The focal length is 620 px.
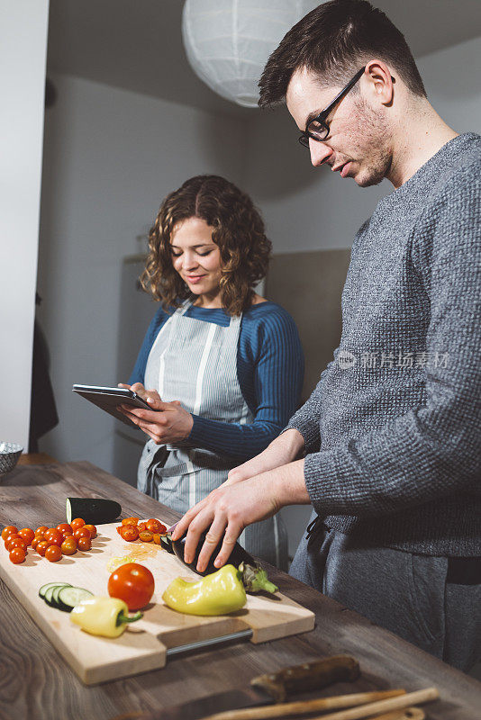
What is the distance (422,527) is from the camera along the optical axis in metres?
0.94

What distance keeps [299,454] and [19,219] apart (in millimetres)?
1487

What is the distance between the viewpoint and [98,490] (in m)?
1.53

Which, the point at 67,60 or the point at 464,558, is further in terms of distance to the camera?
the point at 67,60

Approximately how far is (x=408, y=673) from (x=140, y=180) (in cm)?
354

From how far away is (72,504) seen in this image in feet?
4.05

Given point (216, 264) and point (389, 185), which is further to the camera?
point (389, 185)

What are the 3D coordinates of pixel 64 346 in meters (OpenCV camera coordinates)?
(-1.04, -0.08, 3.64)

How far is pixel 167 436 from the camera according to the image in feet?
5.05

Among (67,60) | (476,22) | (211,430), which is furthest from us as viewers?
(67,60)

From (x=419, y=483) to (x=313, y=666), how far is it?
26 cm

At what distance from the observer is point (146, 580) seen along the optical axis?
2.81 feet

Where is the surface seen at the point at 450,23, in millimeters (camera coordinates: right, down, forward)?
(941, -1504, 2756)

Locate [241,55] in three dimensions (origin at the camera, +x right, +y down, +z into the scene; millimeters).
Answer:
(4, -953, 1927)

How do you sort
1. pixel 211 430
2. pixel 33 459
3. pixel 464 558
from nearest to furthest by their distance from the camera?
pixel 464 558, pixel 211 430, pixel 33 459

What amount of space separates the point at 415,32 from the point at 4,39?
1827 millimetres

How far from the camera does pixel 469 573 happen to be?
3.06 feet

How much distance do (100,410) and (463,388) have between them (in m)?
3.27

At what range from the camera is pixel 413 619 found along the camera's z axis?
3.17ft

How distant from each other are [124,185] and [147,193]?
154 mm

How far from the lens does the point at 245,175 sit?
14.1 ft

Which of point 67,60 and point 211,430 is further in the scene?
point 67,60

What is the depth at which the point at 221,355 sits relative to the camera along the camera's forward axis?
1745 millimetres
